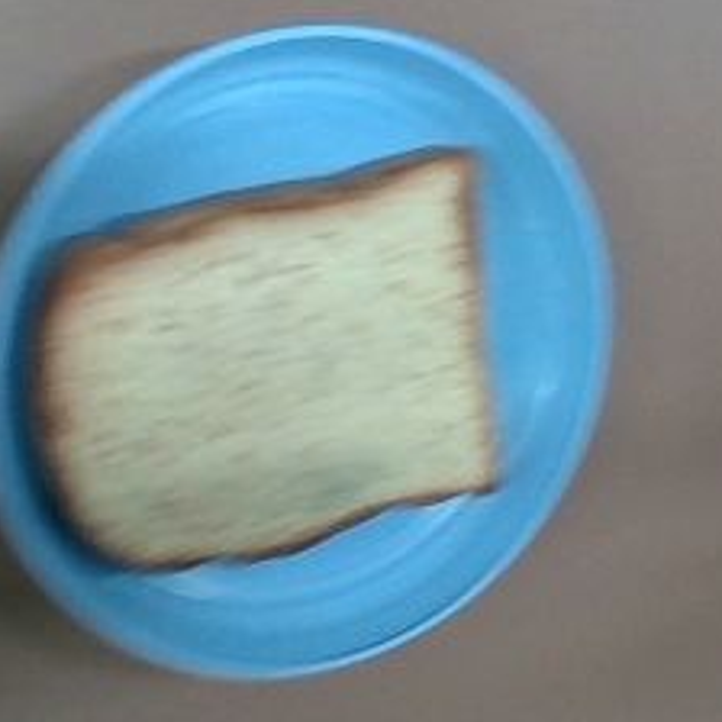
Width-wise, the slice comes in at 0.14 metres.
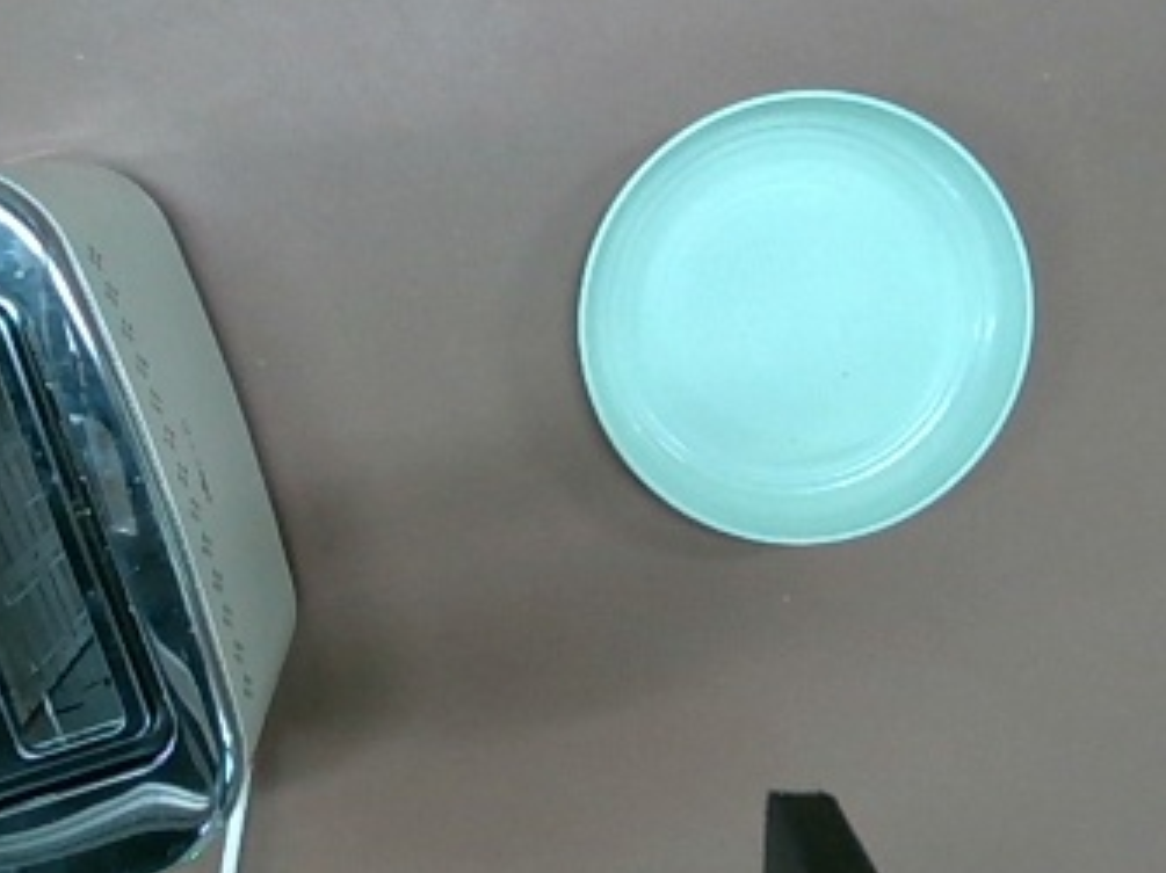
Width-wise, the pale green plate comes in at 0.20 metres.
